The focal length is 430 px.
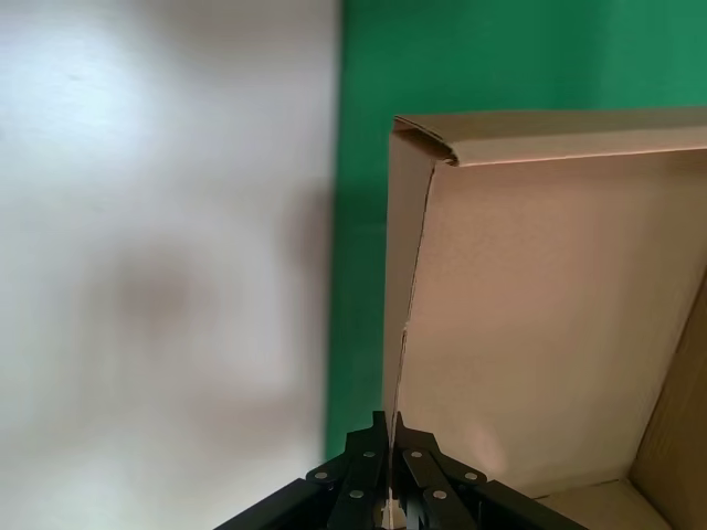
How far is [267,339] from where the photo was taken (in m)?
0.255

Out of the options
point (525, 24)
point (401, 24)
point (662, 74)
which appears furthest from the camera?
point (662, 74)

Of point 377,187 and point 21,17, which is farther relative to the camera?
point 377,187

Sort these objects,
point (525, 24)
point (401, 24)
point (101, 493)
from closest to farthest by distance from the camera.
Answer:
point (101, 493)
point (401, 24)
point (525, 24)

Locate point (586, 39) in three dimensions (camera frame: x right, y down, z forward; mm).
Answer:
(184, -183, 343)

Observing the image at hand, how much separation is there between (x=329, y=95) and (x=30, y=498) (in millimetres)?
257

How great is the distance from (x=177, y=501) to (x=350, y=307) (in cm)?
14.9

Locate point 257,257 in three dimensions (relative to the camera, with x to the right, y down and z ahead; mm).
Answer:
(-55, -6, 245)

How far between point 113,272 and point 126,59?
101 mm

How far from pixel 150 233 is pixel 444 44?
218mm

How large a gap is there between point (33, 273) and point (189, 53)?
127 mm

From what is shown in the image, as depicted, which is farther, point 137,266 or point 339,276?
point 339,276

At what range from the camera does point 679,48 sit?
0.404 metres

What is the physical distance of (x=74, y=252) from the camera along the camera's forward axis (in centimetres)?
20.0

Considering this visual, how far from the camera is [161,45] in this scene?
20.6 cm

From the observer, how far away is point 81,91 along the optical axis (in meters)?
0.192

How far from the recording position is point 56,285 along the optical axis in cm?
19.8

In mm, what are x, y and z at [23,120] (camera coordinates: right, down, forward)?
(-143, -63, 184)

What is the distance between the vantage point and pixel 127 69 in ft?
0.657

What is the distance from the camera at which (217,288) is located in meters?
0.236

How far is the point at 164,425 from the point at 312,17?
239 mm

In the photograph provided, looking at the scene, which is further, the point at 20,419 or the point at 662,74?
the point at 662,74

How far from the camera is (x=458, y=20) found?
0.285 metres
